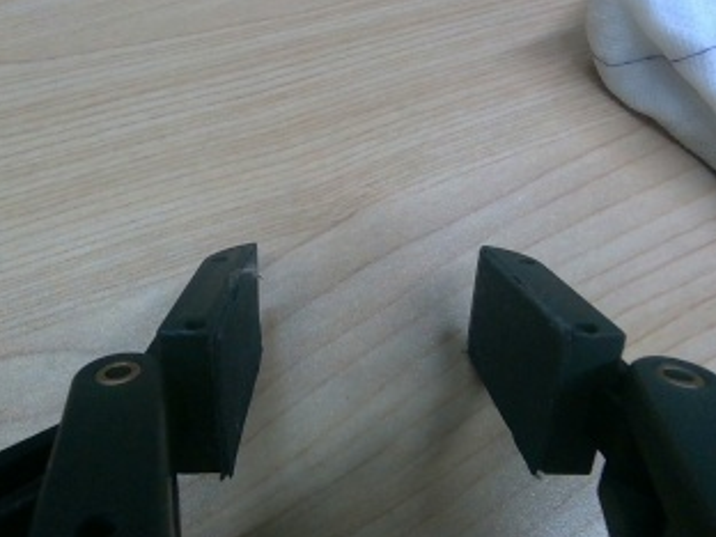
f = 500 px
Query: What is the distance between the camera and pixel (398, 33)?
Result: 0.16 meters.
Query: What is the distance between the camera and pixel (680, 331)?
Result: 0.11 meters.
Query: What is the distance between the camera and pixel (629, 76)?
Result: 0.14 meters.
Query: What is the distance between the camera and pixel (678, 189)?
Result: 0.13 meters.
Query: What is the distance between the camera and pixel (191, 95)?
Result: 0.14 meters.
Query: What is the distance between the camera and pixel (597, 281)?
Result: 0.12 meters.
